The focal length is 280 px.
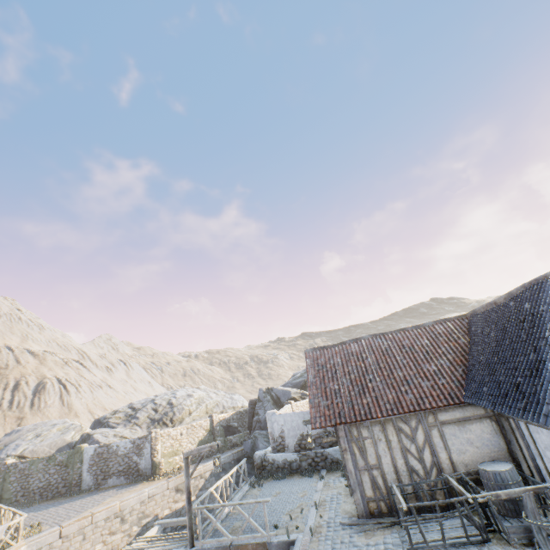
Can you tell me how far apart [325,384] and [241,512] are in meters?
5.36

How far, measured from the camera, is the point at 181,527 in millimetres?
18422

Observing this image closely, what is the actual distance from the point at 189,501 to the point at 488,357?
11705 mm

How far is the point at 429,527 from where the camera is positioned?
26.1 ft

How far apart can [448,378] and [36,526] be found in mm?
22495

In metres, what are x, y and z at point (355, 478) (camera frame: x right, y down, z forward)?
(2.79, 7.06, 9.55)

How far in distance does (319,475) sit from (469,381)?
852 cm

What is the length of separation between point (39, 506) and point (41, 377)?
43231mm

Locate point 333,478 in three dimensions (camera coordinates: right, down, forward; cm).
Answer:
(288, 996, 1348)

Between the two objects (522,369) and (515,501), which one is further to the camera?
(515,501)

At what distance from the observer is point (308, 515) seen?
34.0ft

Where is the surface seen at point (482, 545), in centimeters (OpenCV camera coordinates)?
(527, 687, 699)

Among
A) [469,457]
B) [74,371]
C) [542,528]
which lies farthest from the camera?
[74,371]

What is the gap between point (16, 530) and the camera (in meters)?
14.1

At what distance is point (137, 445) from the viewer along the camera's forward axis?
22.0 metres

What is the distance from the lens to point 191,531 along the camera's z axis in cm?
986

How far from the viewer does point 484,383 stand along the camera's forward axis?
8.55 meters

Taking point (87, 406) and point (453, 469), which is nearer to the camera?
point (453, 469)

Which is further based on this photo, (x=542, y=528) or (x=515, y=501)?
(x=515, y=501)

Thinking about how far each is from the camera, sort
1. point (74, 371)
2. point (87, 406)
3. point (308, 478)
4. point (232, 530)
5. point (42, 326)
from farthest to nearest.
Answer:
point (42, 326) → point (74, 371) → point (87, 406) → point (308, 478) → point (232, 530)

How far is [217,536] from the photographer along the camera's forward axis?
10.2 metres

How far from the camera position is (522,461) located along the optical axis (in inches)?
335

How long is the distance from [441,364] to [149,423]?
1172 inches
